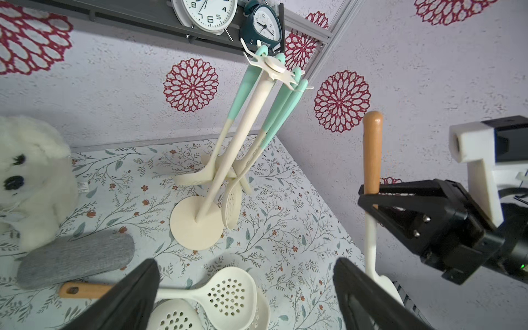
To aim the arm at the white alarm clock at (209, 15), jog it 7.1 cm to the left and 15.9 cm up.
